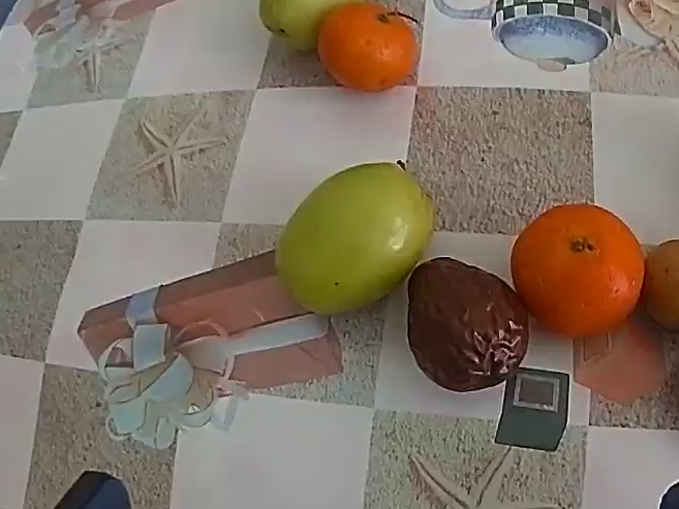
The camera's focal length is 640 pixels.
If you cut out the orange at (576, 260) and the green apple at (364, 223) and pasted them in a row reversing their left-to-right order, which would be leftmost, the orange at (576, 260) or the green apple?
the orange
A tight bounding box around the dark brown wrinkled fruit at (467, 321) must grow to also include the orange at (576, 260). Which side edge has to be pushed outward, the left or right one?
right
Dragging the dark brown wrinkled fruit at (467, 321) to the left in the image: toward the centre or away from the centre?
toward the centre
